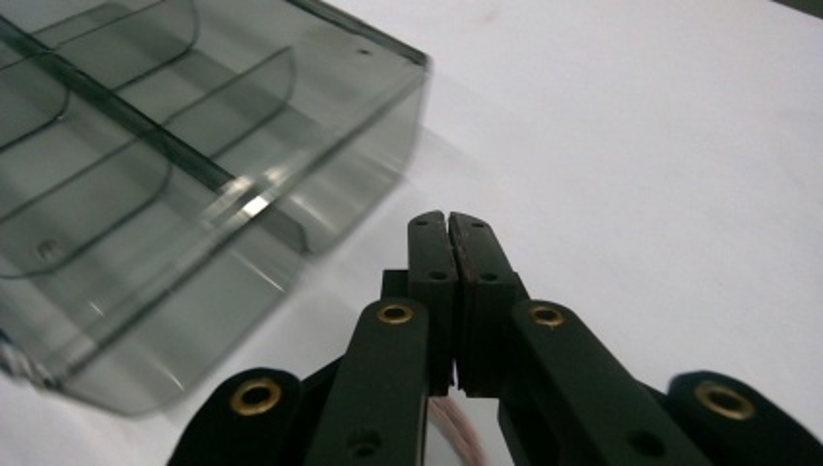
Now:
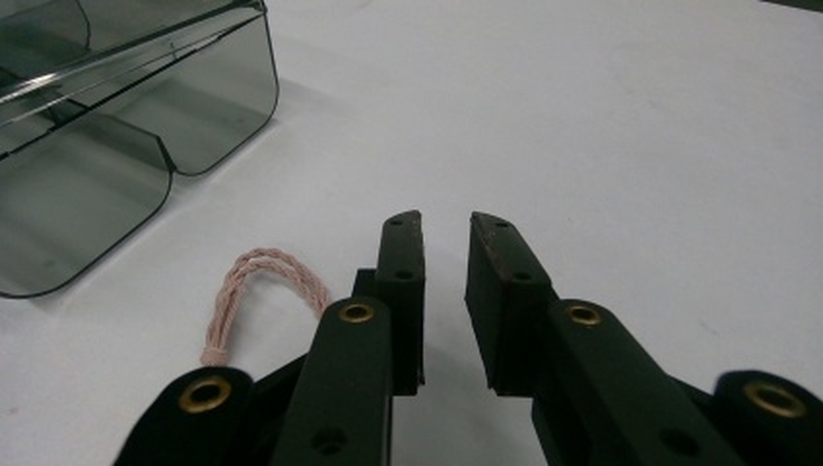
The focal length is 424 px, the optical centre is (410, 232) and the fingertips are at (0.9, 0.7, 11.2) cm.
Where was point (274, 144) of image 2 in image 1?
[402, 211]
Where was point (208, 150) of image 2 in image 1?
[340, 222]
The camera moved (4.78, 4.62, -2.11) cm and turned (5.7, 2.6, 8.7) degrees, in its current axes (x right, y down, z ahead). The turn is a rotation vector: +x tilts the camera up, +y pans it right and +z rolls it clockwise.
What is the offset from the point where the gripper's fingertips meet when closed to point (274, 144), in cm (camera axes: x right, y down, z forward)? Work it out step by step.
In image 1: (402, 211)
Lens distortion: small
Corrected for the turn = (402, 211) rotated by (-5.7, -2.6, -8.7) degrees = (383, 256)
Parallax in y = 256 − 144 = 112 px
Pixels from centre = 256 − 232 = 24 px
Depth = (focal length × move down − pixels from centre × move ahead) / parallax = (424 × 4.62 − 24 × (-2.11)) / 112 = (1958.88 − (-50.64)) / 112 = 2009.52 / 112 = 17.9 cm
Right of the camera = (x − centre x) × depth / focal length = (274 − 410) × 17.9 / 424 = -5.7 cm
Down from the camera = (y − centre y) × depth / focal length = (144 − 232) × 17.9 / 424 = -3.7 cm
From the fingertips = (right, down, depth) − fingertips = (-5.7, -3.7, 17.9) − (0.9, 0.7, 11.2) = (-6.6, -4.4, 6.7) cm
If I closed now, would that point be between the fingertips? no
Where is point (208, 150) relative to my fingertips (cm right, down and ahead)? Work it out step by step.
In image 1: (340, 222)
Lens distortion: small
Corrected for the turn = (340, 222) rotated by (-5.7, -2.6, -8.7) degrees = (322, 277)
Parallax in y = 277 − 150 = 127 px
Pixels from centre = 277 − 232 = 45 px
Depth = (focal length × move down − pixels from centre × move ahead) / parallax = (424 × 4.62 − 45 × (-2.11)) / 127 = (1958.88 − (-94.95)) / 127 = 2053.83 / 127 = 16.2 cm
Right of the camera = (x − centre x) × depth / focal length = (208 − 410) × 16.2 / 424 = -7.7 cm
Down from the camera = (y − centre y) × depth / focal length = (150 − 232) × 16.2 / 424 = -3.1 cm
From the fingertips = (right, down, depth) − fingertips = (-7.7, -3.1, 16.2) − (0.9, 0.7, 11.2) = (-8.6, -3.8, 5.0) cm
If I closed now, would that point be between the fingertips? no
